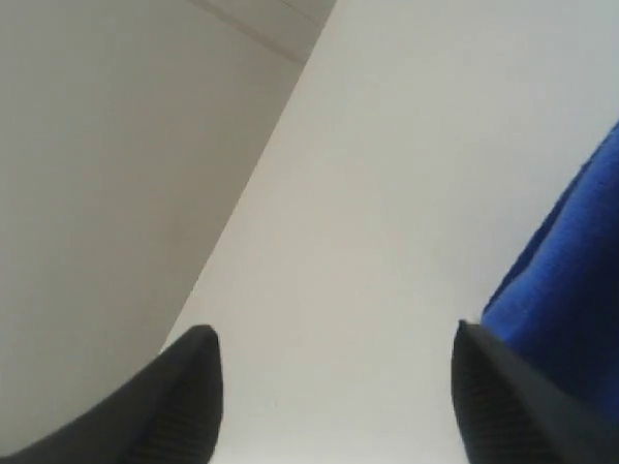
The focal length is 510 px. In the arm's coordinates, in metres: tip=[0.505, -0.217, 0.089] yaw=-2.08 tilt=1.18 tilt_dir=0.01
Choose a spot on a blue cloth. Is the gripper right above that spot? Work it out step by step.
Blue cloth: pixel (575, 305)
Spot straight below the gripper: (523, 413)
Offset right in the picture ≈ 0.032 m
Offset up in the picture ≈ 0.021 m
Picture right, in the arm's axes = (cos(yaw), sin(yaw)) = (cos(-2.08), sin(-2.08)) = (-0.487, -0.873)
Picture up, in the arm's axes = (-sin(yaw), cos(yaw)) = (0.873, -0.487)
Move = offset right × picture right + offset up × picture up = 0.032 × (-0.487, -0.873) + 0.021 × (0.873, -0.487) = (0.003, -0.038) m
Goal = tip + move = (0.505, -0.217) + (0.003, -0.038) = (0.508, -0.255) m
Distance to move = √(0.003² + (-0.038)²) = 0.038 m
Lined up (within 0.02 m)? 0.038 ≥ 0.02, so no
